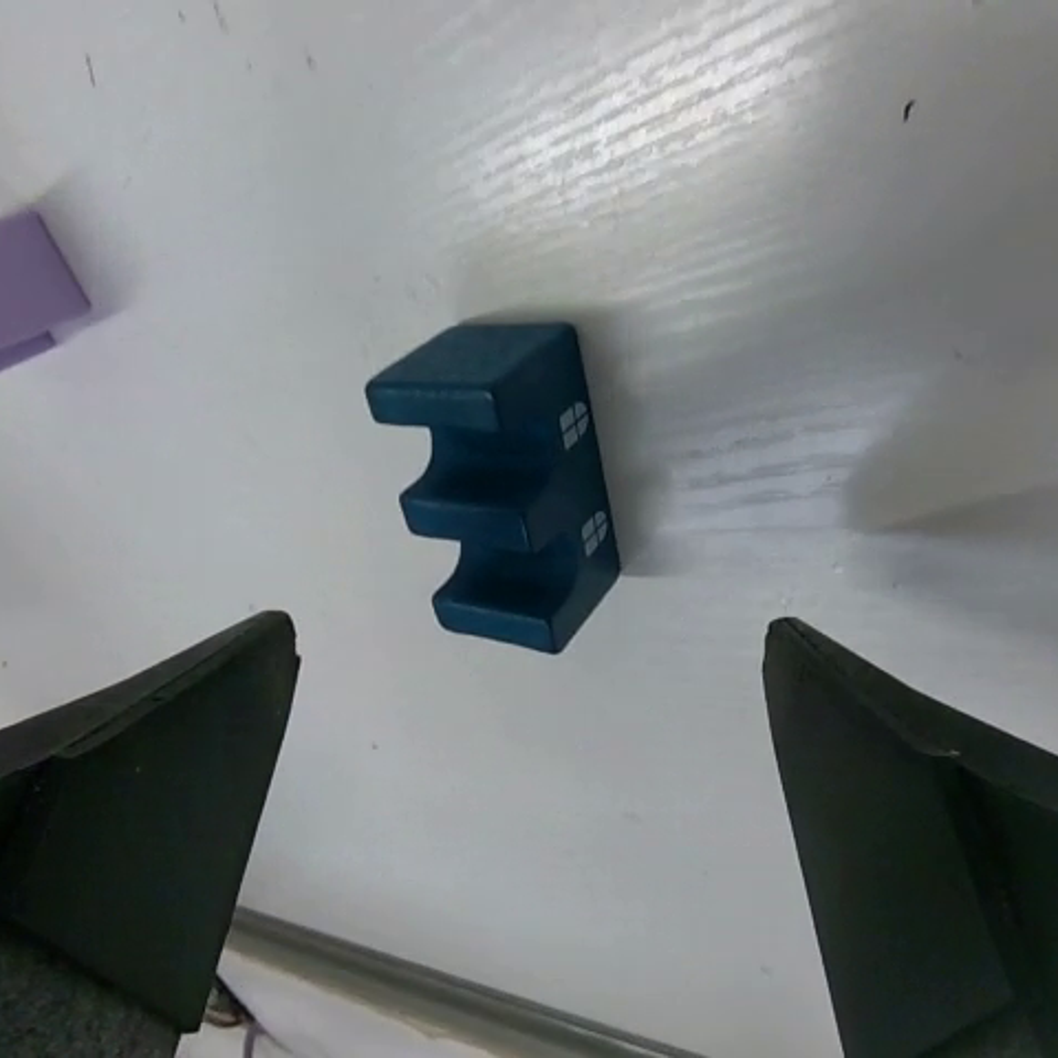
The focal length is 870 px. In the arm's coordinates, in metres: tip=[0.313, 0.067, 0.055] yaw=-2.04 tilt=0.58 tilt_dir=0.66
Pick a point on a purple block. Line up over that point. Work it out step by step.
Purple block: at (3, 270)
Where the gripper would land: (639, 510)
Error right in the picture ≈ -0.175 m
Error up in the picture ≈ 0.025 m
Picture right, in the arm's axes = (cos(yaw), sin(yaw)) = (cos(-2.04), sin(-2.04)) = (-0.452, -0.892)
Picture up, in the arm's axes = (-sin(yaw), cos(yaw)) = (0.892, -0.452)
Move = error right × picture right + error up × picture up = -0.175 × (-0.452, -0.892) + 0.025 × (0.892, -0.452) = (0.101, 0.145) m
Goal = tip + move = (0.313, 0.067) + (0.101, 0.145) = (0.414, 0.212) m
Distance to move = √(0.101² + 0.145²) = 0.177 m
Lined up to begin with (within 0.02 m)? 0.177 ≥ 0.02, so no
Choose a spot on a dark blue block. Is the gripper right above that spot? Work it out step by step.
Dark blue block: at (508, 486)
Where the gripper would land: (639, 510)
Error right in the picture ≈ -0.016 m
Error up in the picture ≈ 0.014 m
Picture right, in the arm's axes = (cos(yaw), sin(yaw)) = (cos(-2.04), sin(-2.04)) = (-0.452, -0.892)
Picture up, in the arm's axes = (-sin(yaw), cos(yaw)) = (0.892, -0.452)
Move = error right × picture right + error up × picture up = -0.016 × (-0.452, -0.892) + 0.014 × (0.892, -0.452) = (0.020, 0.008) m
Goal = tip + move = (0.313, 0.067) + (0.020, 0.008) = (0.333, 0.075) m
Distance to move = √(0.020² + 0.008²) = 0.022 m
Lined up (within 0.02 m)? 0.022 ≥ 0.02, so no
